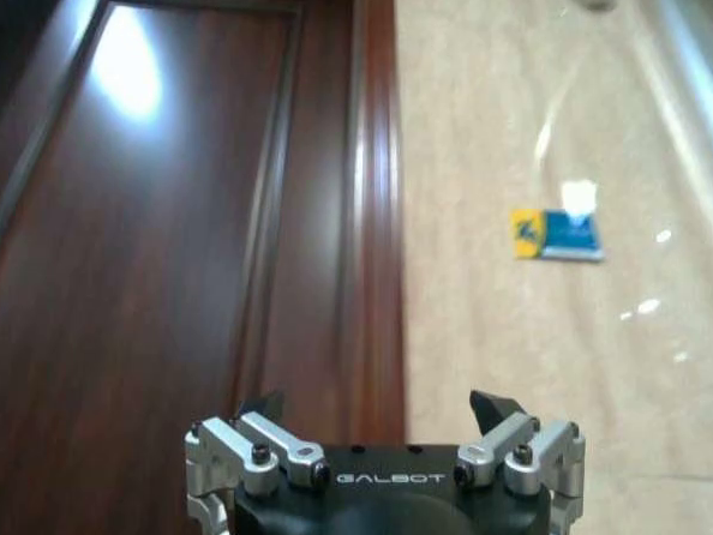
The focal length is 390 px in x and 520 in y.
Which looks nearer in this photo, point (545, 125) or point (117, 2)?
point (545, 125)

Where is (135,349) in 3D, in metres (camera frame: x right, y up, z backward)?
(-0.303, -0.084, -0.533)

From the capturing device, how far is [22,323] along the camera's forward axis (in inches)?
21.64

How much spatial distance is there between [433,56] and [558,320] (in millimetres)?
361

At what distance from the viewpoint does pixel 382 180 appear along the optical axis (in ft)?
1.664

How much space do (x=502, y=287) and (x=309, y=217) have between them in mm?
300

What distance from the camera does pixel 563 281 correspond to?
0.456 metres

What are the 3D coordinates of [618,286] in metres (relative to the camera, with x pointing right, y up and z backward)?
(0.305, -0.016, -0.452)

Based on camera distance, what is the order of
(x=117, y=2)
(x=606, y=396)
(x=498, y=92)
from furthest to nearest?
(x=117, y=2) > (x=498, y=92) > (x=606, y=396)

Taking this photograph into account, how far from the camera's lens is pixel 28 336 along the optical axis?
0.542 meters

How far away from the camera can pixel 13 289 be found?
0.570m

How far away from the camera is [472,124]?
0.559m

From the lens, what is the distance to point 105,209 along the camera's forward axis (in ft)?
2.060

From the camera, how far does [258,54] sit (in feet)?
2.542

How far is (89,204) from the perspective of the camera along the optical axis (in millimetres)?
631

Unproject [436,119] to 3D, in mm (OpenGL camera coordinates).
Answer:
(114, 160, -563)

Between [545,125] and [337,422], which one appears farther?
[545,125]

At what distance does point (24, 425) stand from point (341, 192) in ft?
1.590

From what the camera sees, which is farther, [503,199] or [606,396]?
[503,199]

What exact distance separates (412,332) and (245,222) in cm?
31.7

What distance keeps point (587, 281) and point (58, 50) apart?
968 mm

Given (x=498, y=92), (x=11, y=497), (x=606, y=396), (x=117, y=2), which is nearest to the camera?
(x=606, y=396)

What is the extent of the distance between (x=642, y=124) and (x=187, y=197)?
691mm
